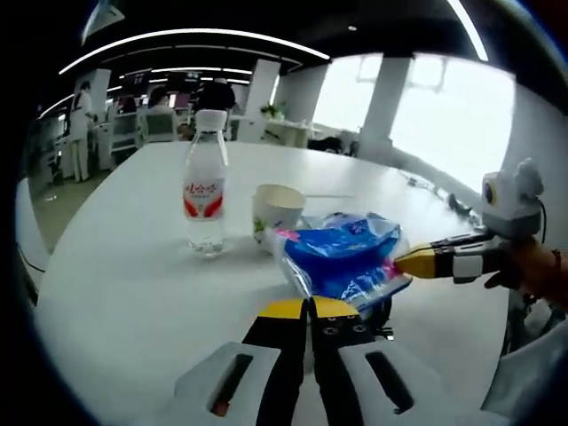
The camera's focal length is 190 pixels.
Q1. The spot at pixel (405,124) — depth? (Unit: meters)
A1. 2.234m, roughly.

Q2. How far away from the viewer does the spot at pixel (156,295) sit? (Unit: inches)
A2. Its depth is about 5.9in.

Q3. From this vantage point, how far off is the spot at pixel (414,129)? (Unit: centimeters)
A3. 212.7cm or so.

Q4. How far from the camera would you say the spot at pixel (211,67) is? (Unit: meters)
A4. Approximately 3.676m.

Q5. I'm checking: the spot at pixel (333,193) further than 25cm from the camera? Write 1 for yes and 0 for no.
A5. 1

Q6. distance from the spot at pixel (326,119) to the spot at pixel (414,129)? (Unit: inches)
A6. About 85.8in, straight-line.

